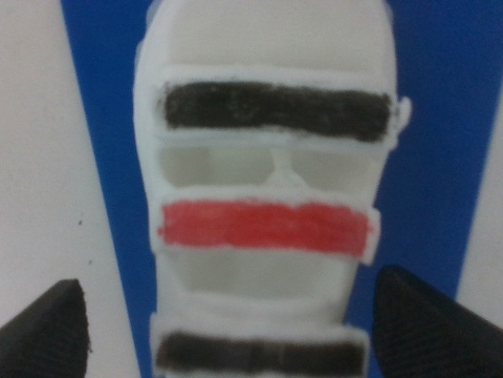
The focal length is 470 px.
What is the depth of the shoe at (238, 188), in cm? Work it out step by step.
Real size ~ 4.3 cm
Opposite edges: (145, 188), (375, 188)
Apparent size = 375 - 145 = 230 px
Distance from the camera = focal length * real size / apparent size = 470 * 4.3 / 230 = 8.8 cm
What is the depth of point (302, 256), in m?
0.086
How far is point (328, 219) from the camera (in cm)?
8.5
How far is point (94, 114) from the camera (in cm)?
11.0
